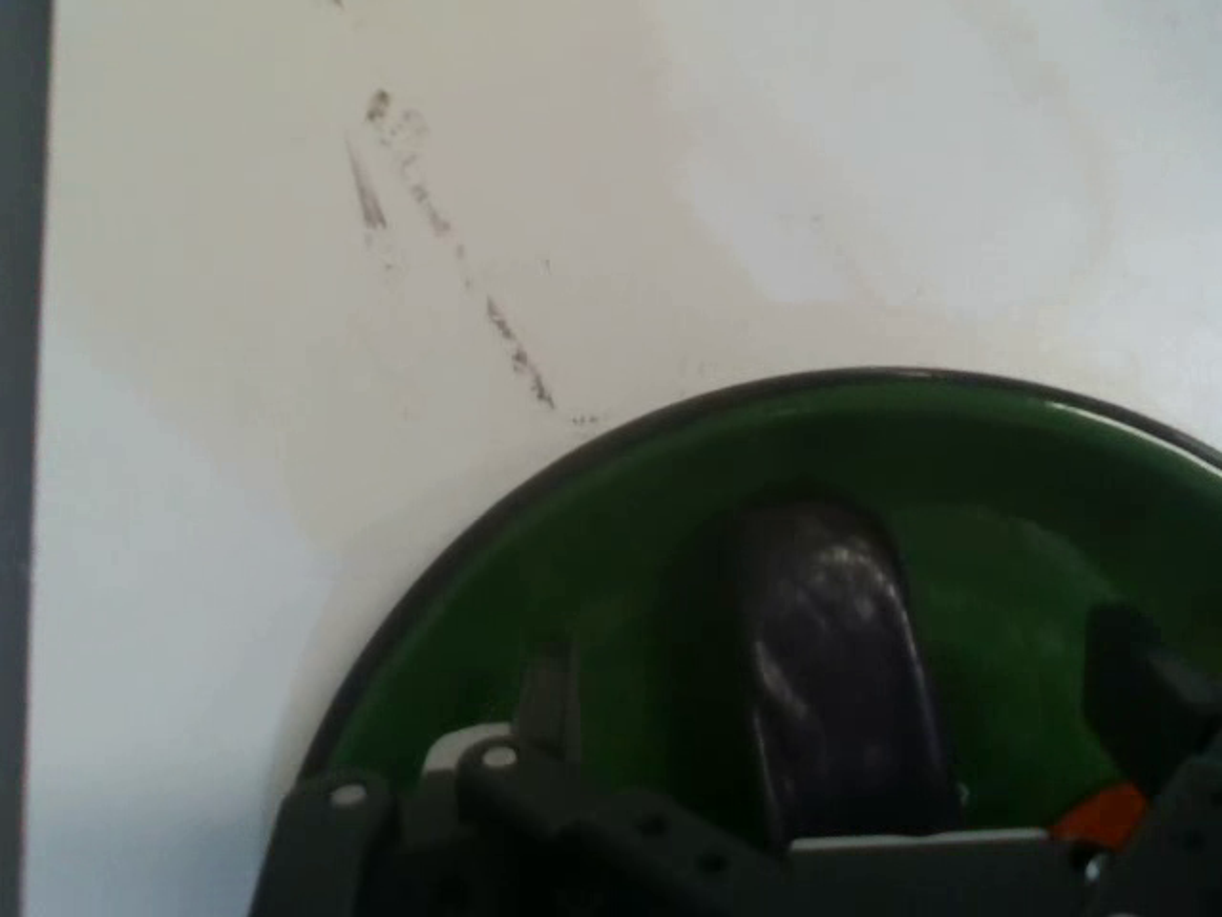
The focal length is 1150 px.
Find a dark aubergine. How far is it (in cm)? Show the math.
Position in the image: (835, 660)
Endpoints: (753, 695), (918, 652)
Size in the image = sqrt((918 - 753)^2 + (695 - 652)^2) = 171 px
True size ≈ 2.9 cm
Distance = focal length * true size / size in the image = 1150 * 2.9 / 171 = 19.5 cm
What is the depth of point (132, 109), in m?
0.257
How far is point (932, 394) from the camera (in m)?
0.209
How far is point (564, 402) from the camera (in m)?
0.242
